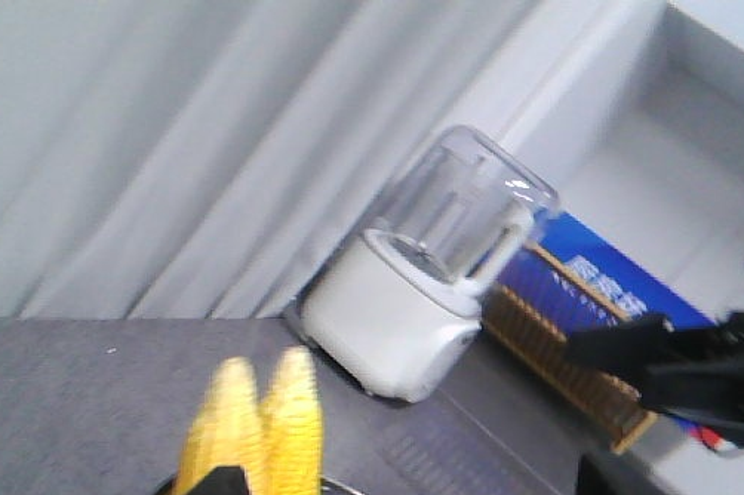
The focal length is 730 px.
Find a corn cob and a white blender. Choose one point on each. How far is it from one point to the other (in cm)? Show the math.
Corn cob: pixel (289, 408), depth: about 39.2 cm
White blender: pixel (394, 310), depth: about 93.8 cm
Difference in the image plane: about 7.9 cm
Depth difference = 93.8 - 39.2 = 54.6 cm
Distance = sqrt(difference in the image plane^2 + depth difference^2) = sqrt(7.9^2 + 54.6^2) = 55.2 cm
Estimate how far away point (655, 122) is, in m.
1.622
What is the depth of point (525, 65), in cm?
106.7
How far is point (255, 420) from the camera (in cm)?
35.7
